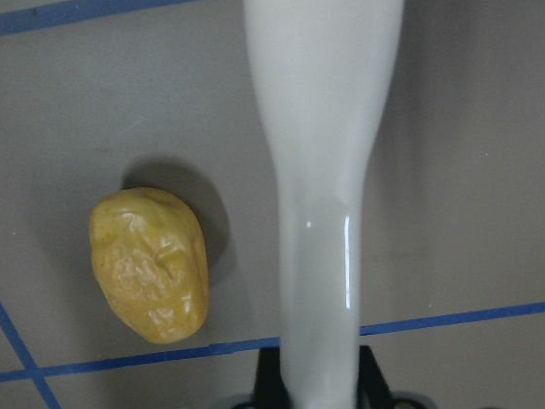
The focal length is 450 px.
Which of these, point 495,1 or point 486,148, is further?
point 486,148

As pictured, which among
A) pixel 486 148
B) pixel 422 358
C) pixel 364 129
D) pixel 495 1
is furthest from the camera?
pixel 422 358

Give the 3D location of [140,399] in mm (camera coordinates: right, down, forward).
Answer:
(-106, 157, 359)

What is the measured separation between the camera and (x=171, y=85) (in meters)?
0.241

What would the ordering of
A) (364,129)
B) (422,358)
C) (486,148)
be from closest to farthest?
(364,129) → (486,148) → (422,358)

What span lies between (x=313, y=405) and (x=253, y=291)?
0.614ft

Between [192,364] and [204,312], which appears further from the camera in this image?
[192,364]

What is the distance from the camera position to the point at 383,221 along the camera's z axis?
0.283 metres

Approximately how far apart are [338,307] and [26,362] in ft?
1.021

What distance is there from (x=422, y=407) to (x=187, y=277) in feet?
0.537

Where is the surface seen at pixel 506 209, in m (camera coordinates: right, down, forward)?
(0.149, 0.003, 0.279)

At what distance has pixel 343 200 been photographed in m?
0.117

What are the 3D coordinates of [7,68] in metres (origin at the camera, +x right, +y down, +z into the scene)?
(-0.137, -0.071, 0.234)

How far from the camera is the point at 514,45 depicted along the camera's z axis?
9.15 inches

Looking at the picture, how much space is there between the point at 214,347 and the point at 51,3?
243mm

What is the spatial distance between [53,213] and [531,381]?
381mm

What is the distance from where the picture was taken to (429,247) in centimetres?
29.2

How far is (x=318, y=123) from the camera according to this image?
0.369ft

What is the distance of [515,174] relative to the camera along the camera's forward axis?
26.8 cm

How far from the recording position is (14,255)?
0.956 ft

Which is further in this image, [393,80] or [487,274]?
[487,274]

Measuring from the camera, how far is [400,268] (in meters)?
0.300

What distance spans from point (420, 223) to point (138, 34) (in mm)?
198
